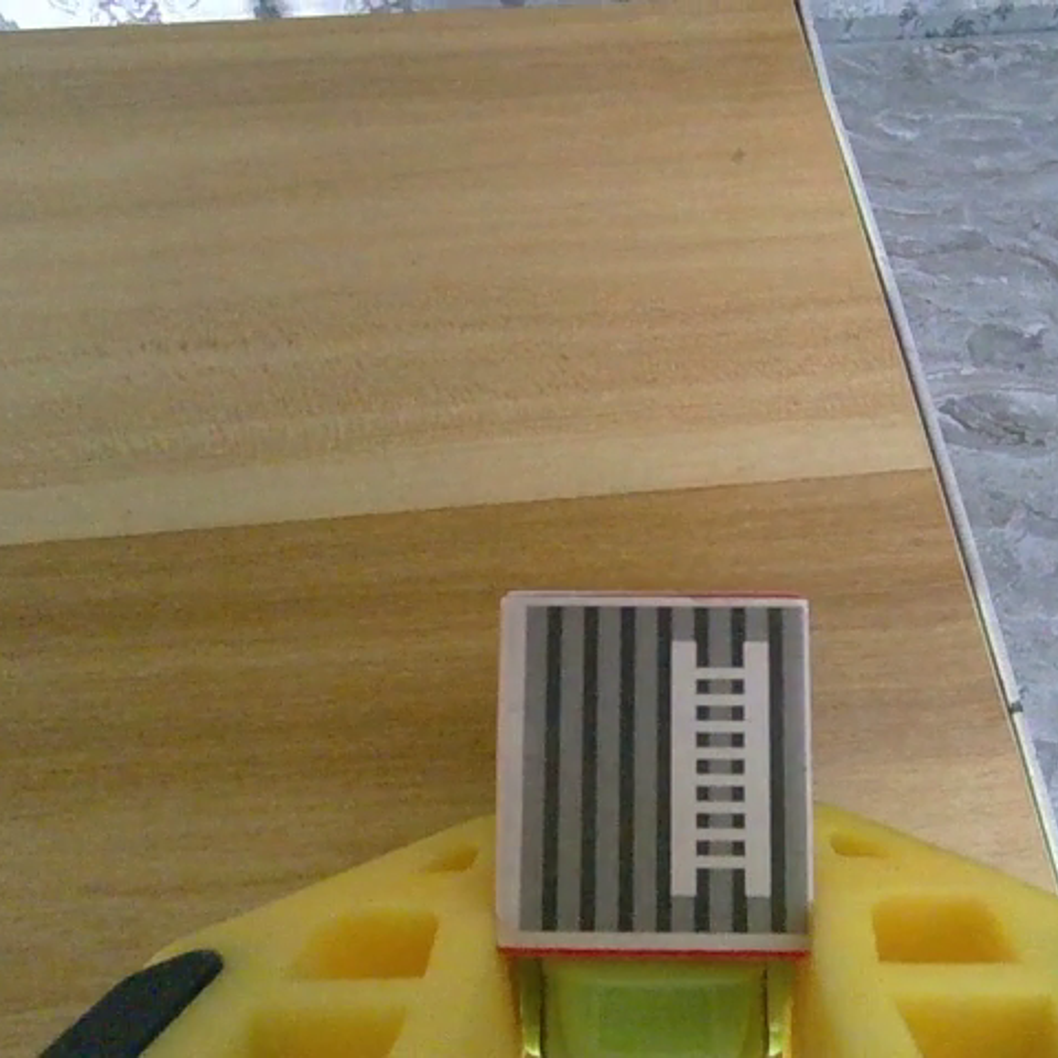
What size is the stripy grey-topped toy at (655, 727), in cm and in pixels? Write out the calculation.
Actual size ≈ 2.8 cm
Opposite edges: (652, 951), (658, 596)
Size in pixels = sqrt((658 - 652)^2 + (951 - 596)^2) = 355 px
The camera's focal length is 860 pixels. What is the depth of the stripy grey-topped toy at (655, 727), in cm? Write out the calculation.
Depth = focal length * actual size / size in pixels = 860 * 2.8 / 355 = 6.8 cm
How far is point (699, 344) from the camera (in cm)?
14.1
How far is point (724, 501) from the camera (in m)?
0.128
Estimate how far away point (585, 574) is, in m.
0.122
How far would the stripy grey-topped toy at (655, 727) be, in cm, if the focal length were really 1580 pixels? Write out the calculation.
Depth = focal length * actual size / size in pixels = 1580 * 2.8 / 355 = 12.5 cm
